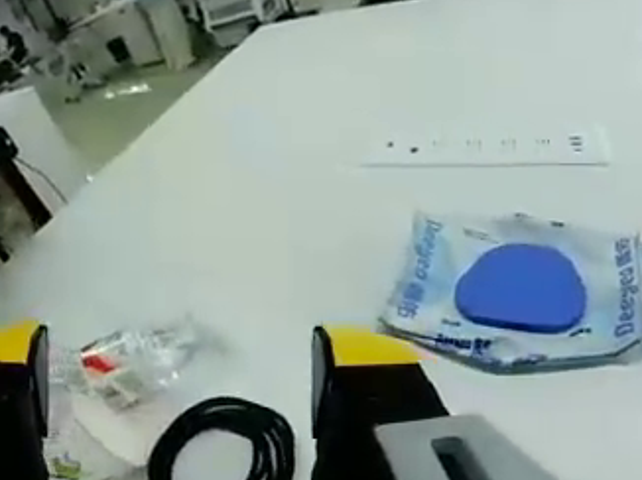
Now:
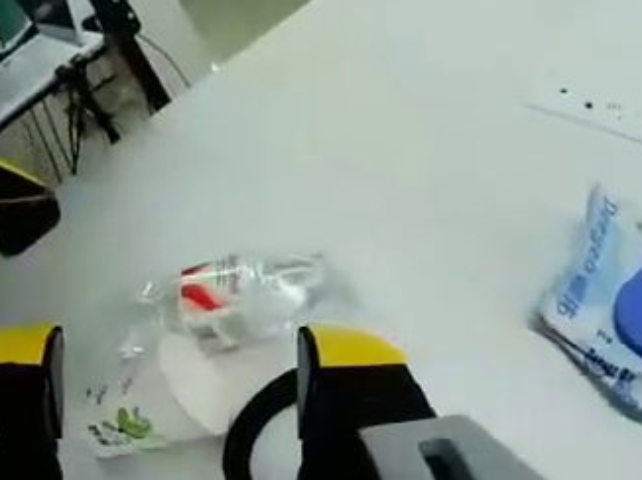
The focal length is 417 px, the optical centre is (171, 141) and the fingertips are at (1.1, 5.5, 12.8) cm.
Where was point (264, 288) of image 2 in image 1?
[146, 348]
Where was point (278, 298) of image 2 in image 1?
[159, 354]
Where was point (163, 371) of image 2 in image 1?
[82, 422]
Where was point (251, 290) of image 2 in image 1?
[135, 352]
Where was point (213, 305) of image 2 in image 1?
[109, 368]
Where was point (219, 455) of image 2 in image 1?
out of view
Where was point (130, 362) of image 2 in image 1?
[53, 420]
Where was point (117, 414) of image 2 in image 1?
[52, 461]
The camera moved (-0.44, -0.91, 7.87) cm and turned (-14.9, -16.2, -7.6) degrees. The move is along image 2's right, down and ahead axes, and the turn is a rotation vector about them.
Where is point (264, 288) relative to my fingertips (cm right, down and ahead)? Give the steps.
Match in image 1: (146, 348)
Lens distortion: too large to triangulate
Depth by eye ≈ 23.5 cm
Right of the camera ≈ 5.6 cm
Down from the camera ≈ 8.8 cm
Offset = (right, down, depth) - fingertips = (5.6, 8.8, 23.5) - (1.1, 5.5, 12.8) = (4.5, 3.3, 10.7) cm
If I closed now, would that point be between the fingertips? no
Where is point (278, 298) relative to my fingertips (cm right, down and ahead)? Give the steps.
Match in image 1: (159, 354)
Lens distortion: too large to triangulate
Depth by eye ≈ 23.2 cm
Right of the camera ≈ 6.4 cm
Down from the camera ≈ 9.4 cm
Offset = (right, down, depth) - fingertips = (6.4, 9.4, 23.2) - (1.1, 5.5, 12.8) = (5.3, 3.9, 10.4) cm
If I closed now, would that point be between the fingertips? no
